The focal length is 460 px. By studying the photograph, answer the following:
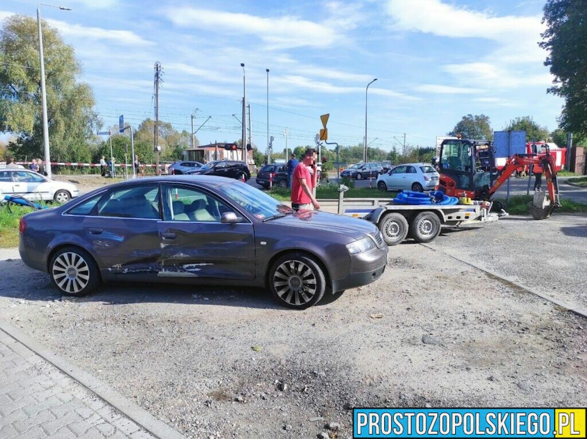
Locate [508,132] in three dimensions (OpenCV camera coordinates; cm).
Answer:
(737, -298, 1573)

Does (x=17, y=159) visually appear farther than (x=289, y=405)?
Yes

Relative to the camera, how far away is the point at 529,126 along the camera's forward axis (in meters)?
68.5

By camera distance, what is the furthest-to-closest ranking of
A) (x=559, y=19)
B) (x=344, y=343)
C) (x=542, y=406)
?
(x=559, y=19) > (x=344, y=343) > (x=542, y=406)

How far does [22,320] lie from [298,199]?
4438 mm

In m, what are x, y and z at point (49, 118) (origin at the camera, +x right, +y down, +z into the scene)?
(-21.98, -9.12, 41.31)

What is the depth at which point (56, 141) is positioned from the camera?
41.6 metres

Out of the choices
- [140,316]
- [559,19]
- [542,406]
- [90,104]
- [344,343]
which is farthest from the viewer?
[90,104]

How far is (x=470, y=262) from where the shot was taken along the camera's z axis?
7789mm

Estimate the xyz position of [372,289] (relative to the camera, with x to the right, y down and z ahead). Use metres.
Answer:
(1.05, 0.93, 6.08)

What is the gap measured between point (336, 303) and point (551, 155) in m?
10.5

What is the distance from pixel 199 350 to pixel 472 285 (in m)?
3.96

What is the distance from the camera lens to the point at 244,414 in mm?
3244

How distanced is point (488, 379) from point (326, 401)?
4.39ft

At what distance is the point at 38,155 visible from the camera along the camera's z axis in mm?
43438

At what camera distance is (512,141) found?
51.3ft

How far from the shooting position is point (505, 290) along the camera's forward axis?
6098 mm

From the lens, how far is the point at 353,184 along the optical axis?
1147 inches

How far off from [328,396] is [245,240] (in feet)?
7.58

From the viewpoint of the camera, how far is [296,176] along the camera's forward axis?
25.5 ft

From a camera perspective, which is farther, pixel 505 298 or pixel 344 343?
pixel 505 298

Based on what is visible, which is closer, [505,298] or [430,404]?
[430,404]

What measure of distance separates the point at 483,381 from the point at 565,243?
7.05 meters
